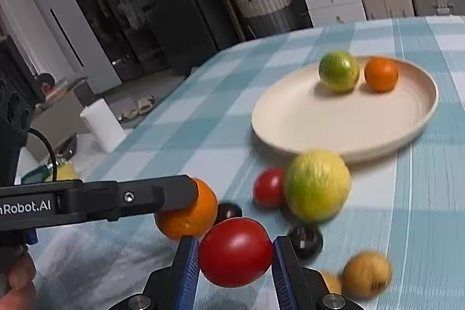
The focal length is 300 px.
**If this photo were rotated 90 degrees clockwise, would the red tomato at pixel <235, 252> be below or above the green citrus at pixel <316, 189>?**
above

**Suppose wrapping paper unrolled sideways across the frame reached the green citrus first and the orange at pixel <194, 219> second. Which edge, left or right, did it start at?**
right

